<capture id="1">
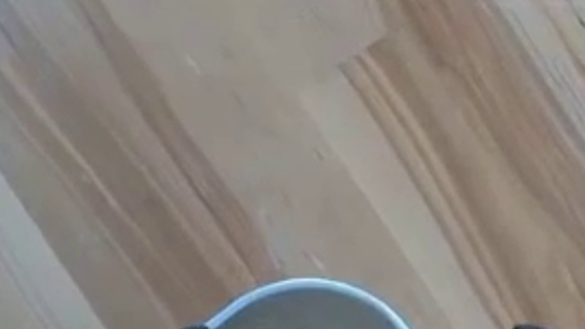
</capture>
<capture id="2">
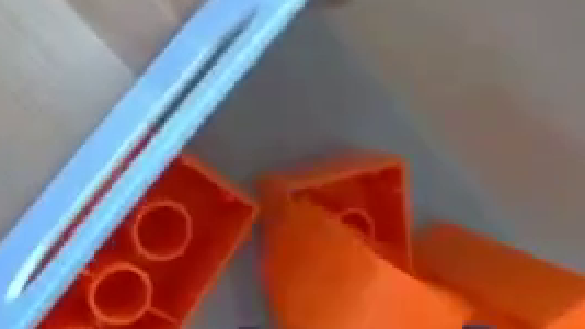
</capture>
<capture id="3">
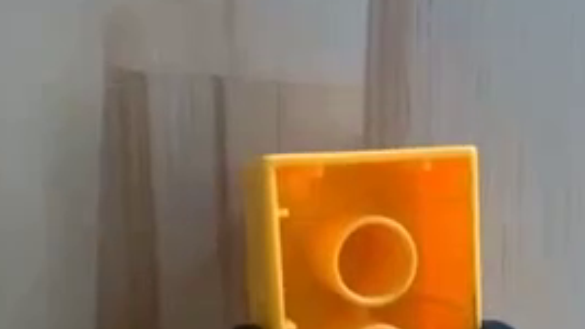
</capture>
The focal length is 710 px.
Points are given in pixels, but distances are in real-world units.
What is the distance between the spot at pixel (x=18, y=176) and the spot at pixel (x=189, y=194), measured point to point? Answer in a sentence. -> I'd say 27 millimetres.
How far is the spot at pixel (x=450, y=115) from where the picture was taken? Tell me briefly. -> About 129 millimetres.
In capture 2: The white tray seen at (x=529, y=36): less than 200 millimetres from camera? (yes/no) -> Yes.
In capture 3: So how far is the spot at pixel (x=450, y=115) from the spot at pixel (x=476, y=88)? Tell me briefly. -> About 7 millimetres apart.
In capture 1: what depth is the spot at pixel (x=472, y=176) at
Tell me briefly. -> Approximately 236 millimetres.
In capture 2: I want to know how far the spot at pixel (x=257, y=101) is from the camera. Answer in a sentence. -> That's 181 millimetres.
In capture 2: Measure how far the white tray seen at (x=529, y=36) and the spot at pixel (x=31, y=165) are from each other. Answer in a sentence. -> I get 110 millimetres.
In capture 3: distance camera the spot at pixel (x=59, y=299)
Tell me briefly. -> Roughly 115 millimetres.
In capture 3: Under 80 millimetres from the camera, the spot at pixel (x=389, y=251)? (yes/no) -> No.
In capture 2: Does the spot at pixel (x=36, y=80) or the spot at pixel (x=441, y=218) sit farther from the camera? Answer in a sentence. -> The spot at pixel (x=441, y=218) is further away.
